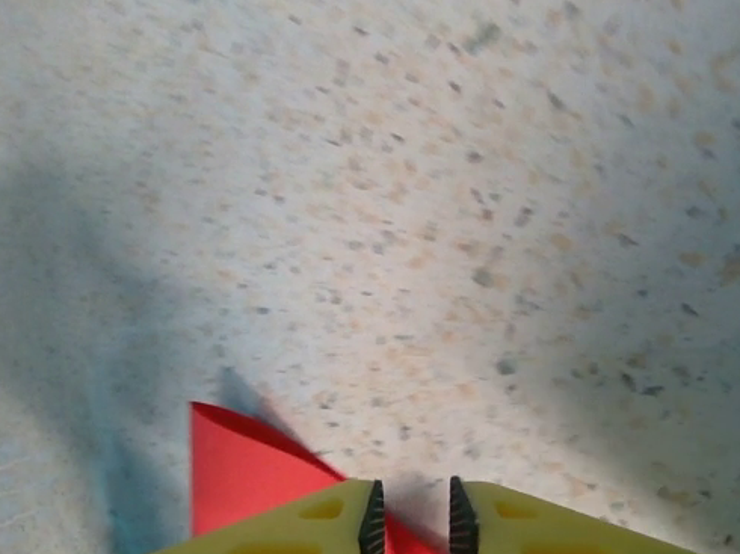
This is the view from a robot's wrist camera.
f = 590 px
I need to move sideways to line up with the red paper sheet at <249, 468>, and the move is 5 centimetres to the left.
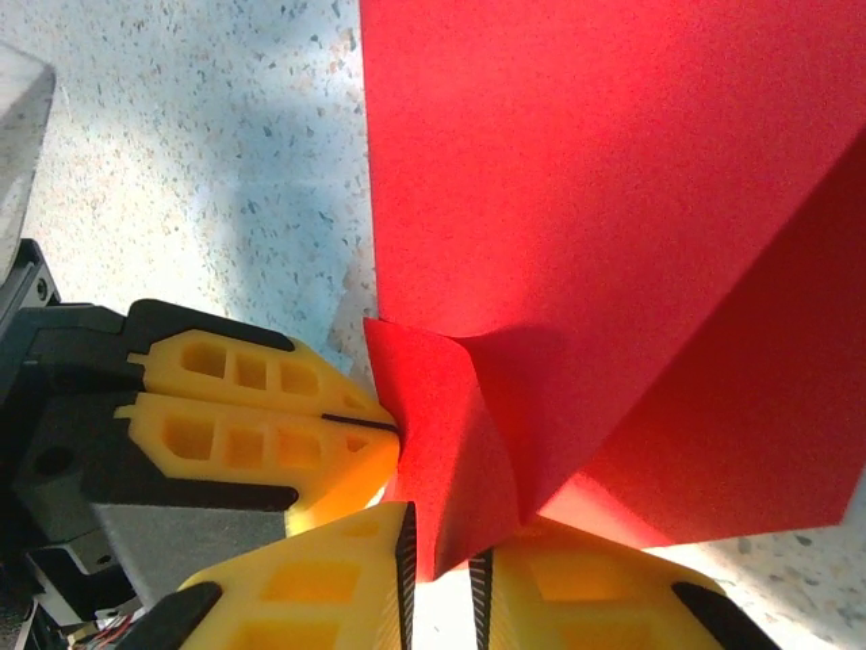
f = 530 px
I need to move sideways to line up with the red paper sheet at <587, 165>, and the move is 2 centimetres to the right.
